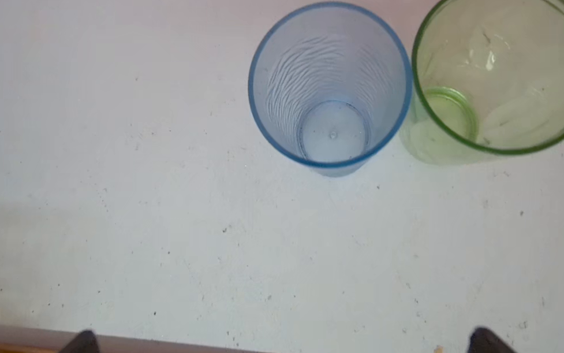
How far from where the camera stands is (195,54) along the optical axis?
1.174 ft

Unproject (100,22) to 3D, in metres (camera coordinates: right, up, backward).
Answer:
(-0.185, 0.147, -0.377)

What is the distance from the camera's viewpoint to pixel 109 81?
1.213 feet

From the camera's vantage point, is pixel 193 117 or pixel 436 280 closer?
pixel 436 280

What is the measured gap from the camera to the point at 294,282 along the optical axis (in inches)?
12.84

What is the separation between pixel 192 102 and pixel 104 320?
192 millimetres

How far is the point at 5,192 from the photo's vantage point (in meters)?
0.376

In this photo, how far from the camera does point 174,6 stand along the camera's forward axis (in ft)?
1.201

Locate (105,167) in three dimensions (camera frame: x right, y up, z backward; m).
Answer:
(-0.165, 0.010, -0.362)

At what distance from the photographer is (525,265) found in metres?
0.301

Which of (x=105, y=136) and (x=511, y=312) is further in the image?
(x=105, y=136)

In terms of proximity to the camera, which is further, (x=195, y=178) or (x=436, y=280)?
(x=195, y=178)

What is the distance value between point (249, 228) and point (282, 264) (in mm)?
39

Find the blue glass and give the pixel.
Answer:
(330, 85)

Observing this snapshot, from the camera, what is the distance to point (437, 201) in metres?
0.314

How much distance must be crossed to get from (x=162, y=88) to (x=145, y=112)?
26 millimetres

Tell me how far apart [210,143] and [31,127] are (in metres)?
0.186

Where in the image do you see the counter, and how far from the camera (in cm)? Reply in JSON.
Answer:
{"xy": [46, 144], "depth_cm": 37.4}

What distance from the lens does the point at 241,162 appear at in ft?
1.122
